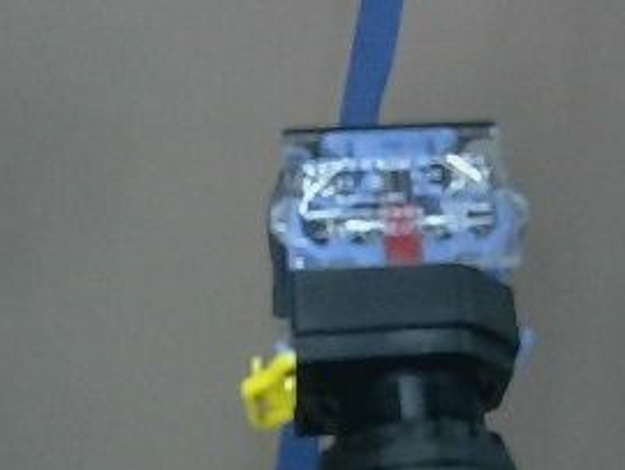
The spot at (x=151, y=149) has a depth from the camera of 0.23 m.
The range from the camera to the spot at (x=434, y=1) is 0.25 m.
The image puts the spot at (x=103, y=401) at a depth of 0.22 m.
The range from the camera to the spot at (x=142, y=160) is 0.23 m.
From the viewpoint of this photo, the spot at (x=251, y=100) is 0.24 m away.
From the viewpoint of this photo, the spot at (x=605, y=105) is 0.25 m away.
